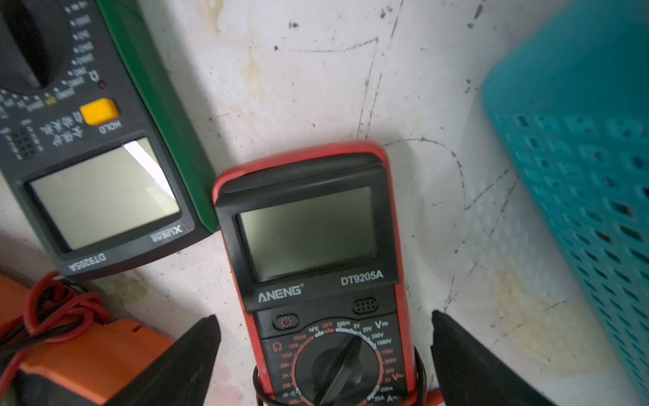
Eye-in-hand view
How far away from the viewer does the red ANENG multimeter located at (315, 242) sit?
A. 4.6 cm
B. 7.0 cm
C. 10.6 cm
C. 10.6 cm

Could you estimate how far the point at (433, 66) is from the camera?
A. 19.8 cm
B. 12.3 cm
B. 12.3 cm

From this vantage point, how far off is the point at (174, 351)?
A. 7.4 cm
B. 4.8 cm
A. 7.4 cm

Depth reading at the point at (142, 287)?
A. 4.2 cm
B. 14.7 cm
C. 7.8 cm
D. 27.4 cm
B. 14.7 cm

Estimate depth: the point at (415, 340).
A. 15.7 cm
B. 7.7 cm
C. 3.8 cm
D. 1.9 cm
A. 15.7 cm

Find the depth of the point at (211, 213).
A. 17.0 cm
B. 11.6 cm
B. 11.6 cm

